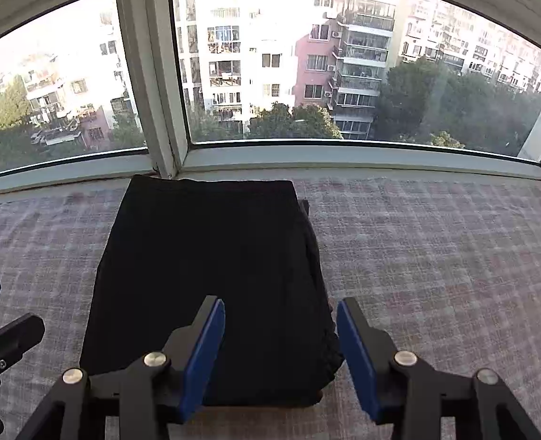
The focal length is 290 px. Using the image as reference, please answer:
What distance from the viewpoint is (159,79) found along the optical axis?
1.172 feet

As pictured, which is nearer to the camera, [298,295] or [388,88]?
[298,295]

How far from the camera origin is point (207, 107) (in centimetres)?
44.1

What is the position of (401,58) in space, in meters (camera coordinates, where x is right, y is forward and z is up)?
(0.213, 0.395, 0.267)

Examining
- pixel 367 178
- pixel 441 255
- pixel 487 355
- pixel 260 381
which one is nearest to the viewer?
pixel 260 381

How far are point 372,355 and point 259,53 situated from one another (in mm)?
424

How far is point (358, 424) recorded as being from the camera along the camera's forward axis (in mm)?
228

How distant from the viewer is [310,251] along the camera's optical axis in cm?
28.0

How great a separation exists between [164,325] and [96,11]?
0.423 metres

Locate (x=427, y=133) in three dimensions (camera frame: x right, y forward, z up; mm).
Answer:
(304, 498, 171)

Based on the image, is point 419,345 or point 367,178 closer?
point 419,345

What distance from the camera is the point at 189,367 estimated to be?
2.97 inches

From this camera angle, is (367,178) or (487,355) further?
(367,178)

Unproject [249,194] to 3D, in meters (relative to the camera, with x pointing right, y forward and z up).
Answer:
(-0.024, 0.334, 0.029)

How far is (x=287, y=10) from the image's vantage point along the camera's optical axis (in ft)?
1.115

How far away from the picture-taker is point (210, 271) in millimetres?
269

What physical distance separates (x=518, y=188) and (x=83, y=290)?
825 mm

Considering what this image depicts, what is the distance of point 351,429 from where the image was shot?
0.225m

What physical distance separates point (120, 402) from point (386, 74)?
20.34 inches

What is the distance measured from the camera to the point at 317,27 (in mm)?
361

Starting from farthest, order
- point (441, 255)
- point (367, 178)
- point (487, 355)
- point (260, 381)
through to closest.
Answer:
point (367, 178) > point (441, 255) > point (487, 355) > point (260, 381)

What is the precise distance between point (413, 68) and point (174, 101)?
15.42 inches

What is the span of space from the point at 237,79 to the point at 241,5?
119mm
